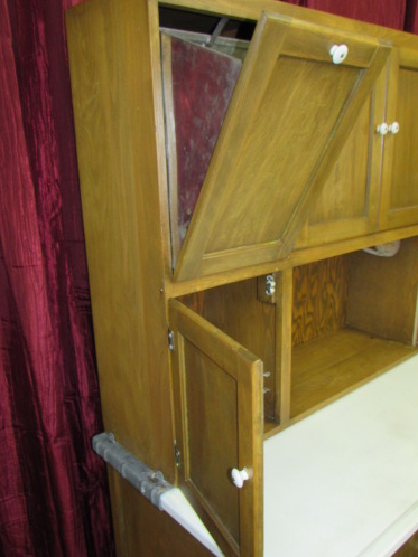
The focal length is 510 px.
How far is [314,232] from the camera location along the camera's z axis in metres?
1.16

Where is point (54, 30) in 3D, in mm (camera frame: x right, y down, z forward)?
(-313, -504, 1054)

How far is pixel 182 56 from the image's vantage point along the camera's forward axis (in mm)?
837

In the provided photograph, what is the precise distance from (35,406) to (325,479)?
26.0 inches

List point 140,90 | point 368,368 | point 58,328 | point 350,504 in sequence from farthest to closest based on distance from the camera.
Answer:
point 368,368 → point 58,328 → point 350,504 → point 140,90

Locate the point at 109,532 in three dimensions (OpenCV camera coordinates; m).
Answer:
(-0.27, 0.69, 1.38)

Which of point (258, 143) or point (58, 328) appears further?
point (58, 328)

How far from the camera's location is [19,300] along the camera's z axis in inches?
42.6

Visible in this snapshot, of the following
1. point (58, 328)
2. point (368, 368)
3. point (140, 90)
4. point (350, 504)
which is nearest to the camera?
point (140, 90)

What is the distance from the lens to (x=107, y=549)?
1387mm

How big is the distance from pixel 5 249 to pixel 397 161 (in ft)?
3.25

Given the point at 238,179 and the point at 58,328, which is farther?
the point at 58,328

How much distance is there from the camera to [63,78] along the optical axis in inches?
42.2

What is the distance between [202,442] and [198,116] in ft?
1.87

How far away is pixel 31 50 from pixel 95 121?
235 millimetres

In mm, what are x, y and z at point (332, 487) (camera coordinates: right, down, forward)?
(259, 439, 1057)

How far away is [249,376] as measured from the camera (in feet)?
2.25

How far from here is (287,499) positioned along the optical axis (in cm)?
103

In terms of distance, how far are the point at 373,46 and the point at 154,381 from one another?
2.40ft

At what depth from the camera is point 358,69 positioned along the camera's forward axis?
89 centimetres

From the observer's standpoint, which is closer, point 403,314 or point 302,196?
point 302,196

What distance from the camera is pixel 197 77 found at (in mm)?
862

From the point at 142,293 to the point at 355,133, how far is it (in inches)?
25.0
